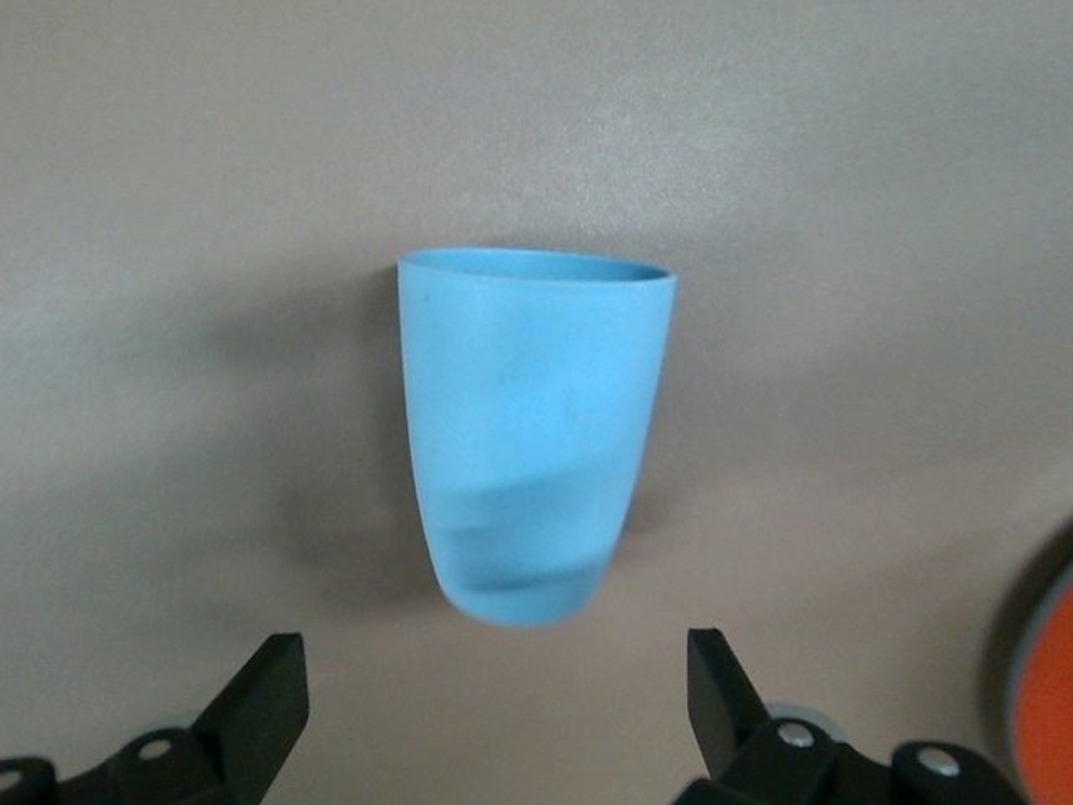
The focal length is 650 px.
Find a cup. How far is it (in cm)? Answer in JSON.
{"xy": [533, 347], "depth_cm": 16.1}
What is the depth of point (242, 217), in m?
0.203
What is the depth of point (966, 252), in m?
0.219
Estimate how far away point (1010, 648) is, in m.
0.260
